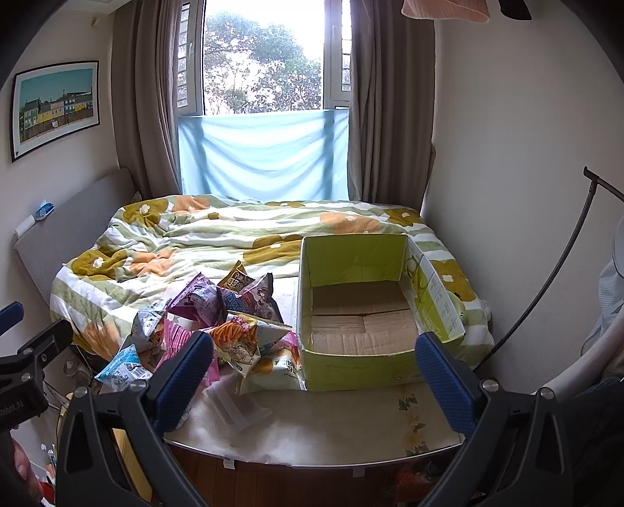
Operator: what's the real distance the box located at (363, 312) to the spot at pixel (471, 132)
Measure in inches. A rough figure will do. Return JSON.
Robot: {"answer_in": 41}
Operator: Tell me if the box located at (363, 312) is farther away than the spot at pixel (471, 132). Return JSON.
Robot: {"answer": false}
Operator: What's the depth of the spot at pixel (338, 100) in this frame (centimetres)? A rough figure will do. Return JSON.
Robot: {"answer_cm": 129}
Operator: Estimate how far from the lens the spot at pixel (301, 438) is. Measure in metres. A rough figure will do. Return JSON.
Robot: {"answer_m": 0.28}
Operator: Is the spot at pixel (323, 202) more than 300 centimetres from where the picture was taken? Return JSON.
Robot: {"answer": false}
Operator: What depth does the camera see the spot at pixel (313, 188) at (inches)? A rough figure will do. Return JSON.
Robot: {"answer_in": 65}
